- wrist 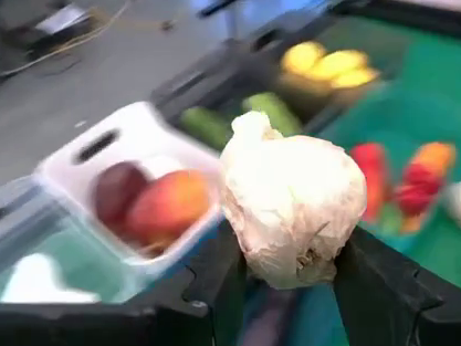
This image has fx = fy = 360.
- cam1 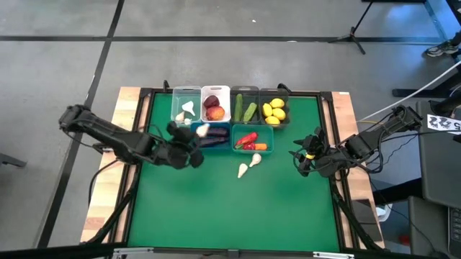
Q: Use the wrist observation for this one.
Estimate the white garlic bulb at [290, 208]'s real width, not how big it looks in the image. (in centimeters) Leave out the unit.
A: 3.8
